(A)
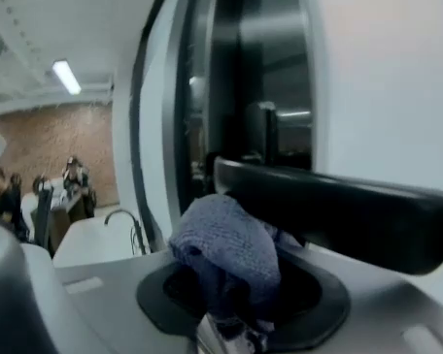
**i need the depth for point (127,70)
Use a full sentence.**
The depth of point (127,70) is 76.0 in.

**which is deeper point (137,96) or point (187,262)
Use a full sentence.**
Of point (137,96) and point (187,262), the camera is farther from point (137,96).

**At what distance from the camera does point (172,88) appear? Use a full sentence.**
The camera depth at point (172,88) is 6.2 in.

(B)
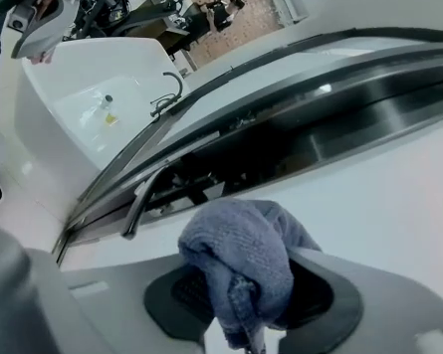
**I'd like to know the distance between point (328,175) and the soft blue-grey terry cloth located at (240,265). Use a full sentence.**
Going straight from point (328,175) to the soft blue-grey terry cloth located at (240,265) covers 4.9 in.

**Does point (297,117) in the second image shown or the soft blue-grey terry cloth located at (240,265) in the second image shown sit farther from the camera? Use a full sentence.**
Checking point (297,117) in the second image shown against the soft blue-grey terry cloth located at (240,265) in the second image shown, the farther from the camera turns out to be point (297,117) in the second image shown.

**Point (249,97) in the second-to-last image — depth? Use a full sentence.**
The camera depth at point (249,97) in the second-to-last image is 4.7 in.

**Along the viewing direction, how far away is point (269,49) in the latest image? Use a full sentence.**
Measured from the camera, point (269,49) in the latest image is 72.0 in away.

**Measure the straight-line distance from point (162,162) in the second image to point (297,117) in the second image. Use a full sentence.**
Between point (162,162) in the second image and point (297,117) in the second image, the distance is 9.5 in.

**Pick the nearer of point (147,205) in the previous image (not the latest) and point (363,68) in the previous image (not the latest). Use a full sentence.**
Of point (147,205) in the previous image (not the latest) and point (363,68) in the previous image (not the latest), the one in front from the camera's view is point (363,68) in the previous image (not the latest).

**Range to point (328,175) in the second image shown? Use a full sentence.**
Point (328,175) in the second image shown sits 5.0 in from the camera.

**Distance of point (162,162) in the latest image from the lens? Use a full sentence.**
The camera is separated from point (162,162) in the latest image by 11.1 in.

